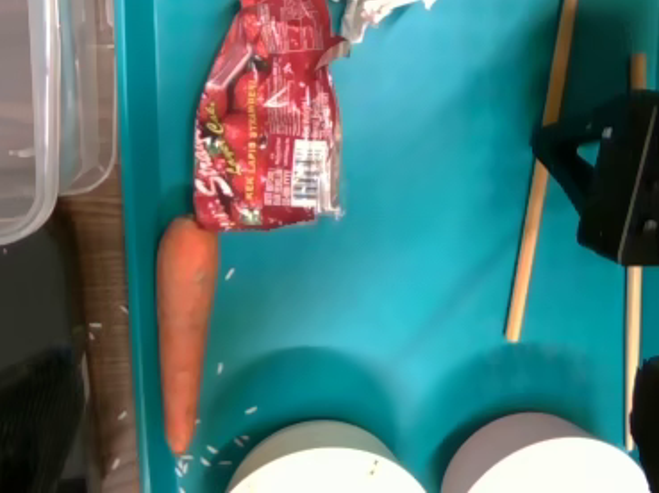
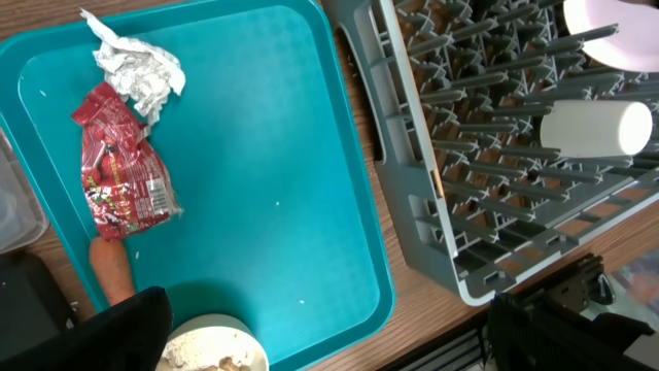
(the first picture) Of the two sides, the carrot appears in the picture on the left.
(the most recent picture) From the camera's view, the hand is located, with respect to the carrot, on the right.
